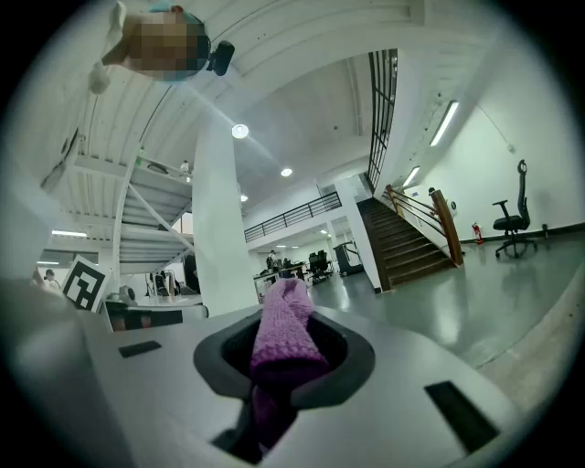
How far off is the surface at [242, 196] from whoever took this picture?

7.26 m

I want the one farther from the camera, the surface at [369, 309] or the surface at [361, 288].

the surface at [361, 288]

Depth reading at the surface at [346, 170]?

6.27 m

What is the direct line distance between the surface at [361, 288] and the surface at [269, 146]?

5.81 m

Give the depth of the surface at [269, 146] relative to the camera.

5.01 m

